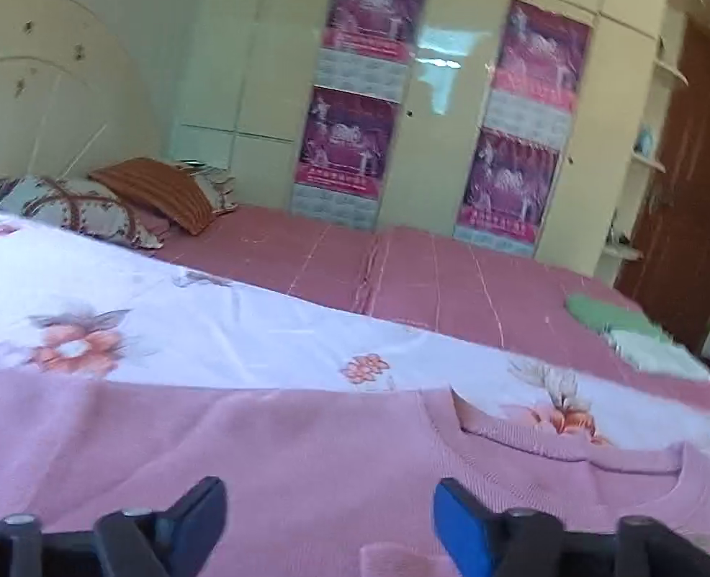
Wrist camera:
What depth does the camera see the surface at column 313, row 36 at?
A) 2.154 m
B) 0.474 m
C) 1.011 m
A
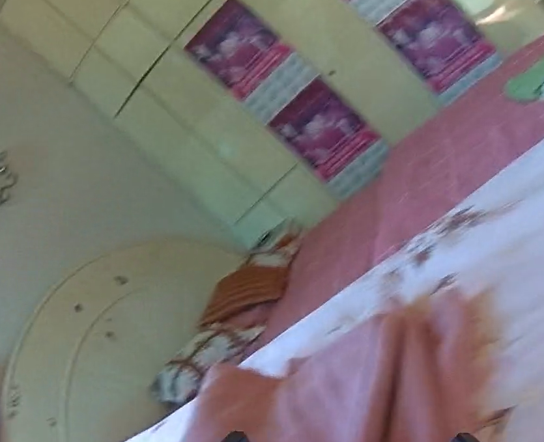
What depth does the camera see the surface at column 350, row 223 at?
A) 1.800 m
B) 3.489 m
A
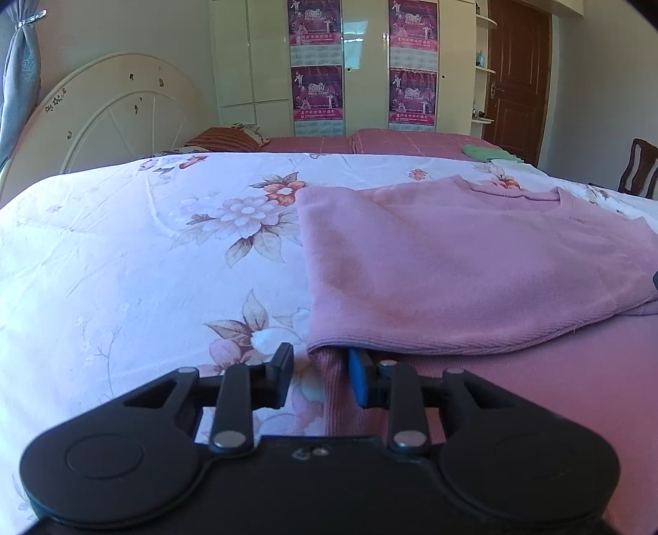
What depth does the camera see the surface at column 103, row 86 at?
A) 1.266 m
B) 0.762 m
B
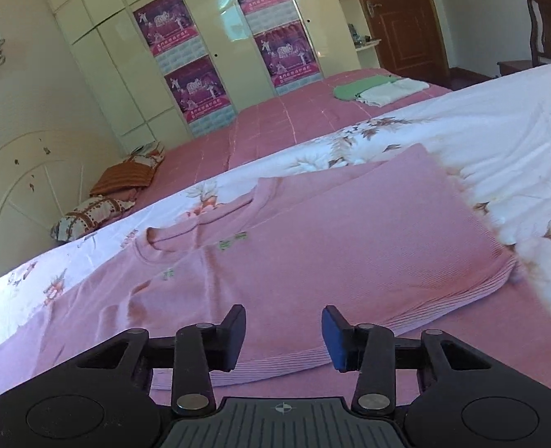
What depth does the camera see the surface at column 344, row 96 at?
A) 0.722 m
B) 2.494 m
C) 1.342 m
C
